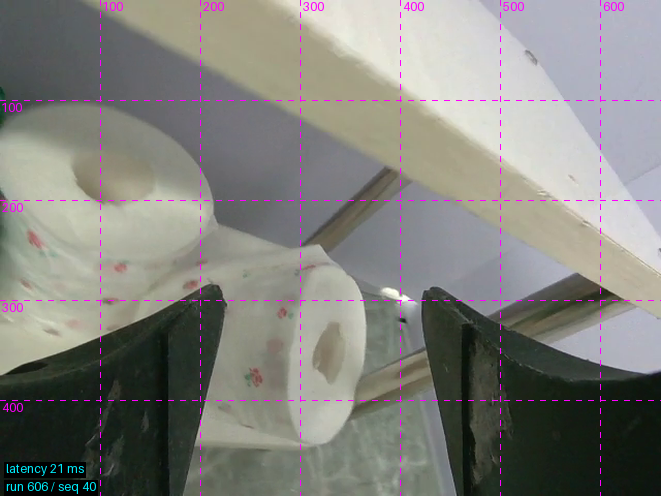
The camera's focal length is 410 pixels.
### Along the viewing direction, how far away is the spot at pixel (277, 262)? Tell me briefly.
About 246 mm.

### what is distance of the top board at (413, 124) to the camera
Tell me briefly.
80 mm.

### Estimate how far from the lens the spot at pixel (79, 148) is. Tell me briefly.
It's about 214 mm away.

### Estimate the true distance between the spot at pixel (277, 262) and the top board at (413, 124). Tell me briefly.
Just about 178 mm.

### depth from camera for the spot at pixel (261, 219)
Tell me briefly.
Roughly 482 mm.

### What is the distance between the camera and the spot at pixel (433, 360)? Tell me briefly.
The spot at pixel (433, 360) sits about 135 mm away.

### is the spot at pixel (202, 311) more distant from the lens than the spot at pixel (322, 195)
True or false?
False.

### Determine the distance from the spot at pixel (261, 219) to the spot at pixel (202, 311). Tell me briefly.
Somewhere around 365 mm.

